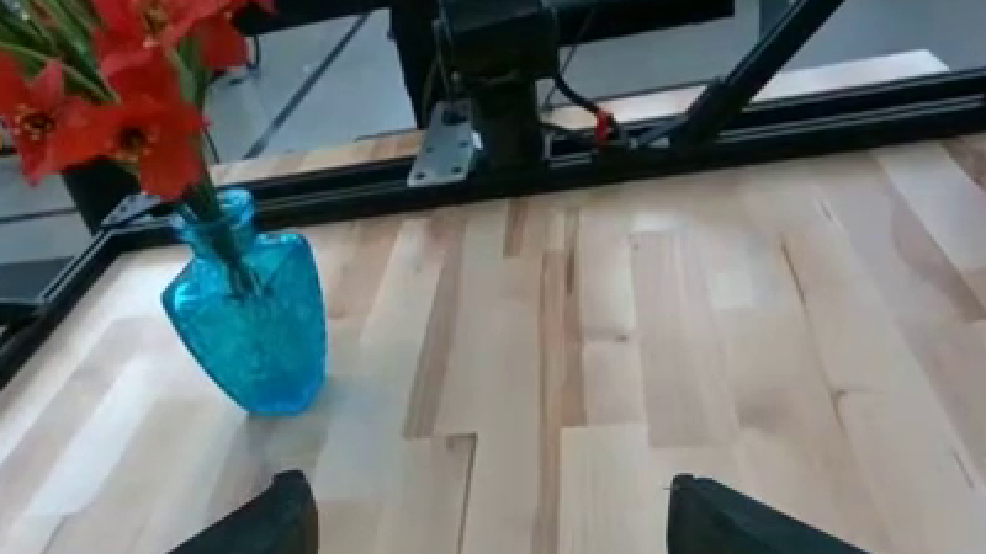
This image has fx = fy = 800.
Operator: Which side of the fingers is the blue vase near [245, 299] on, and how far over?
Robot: left: 4.3 inches
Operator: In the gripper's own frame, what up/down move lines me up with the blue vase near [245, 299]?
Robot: down: 2.2 inches
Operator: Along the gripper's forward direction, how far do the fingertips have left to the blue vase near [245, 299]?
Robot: 12.7 inches
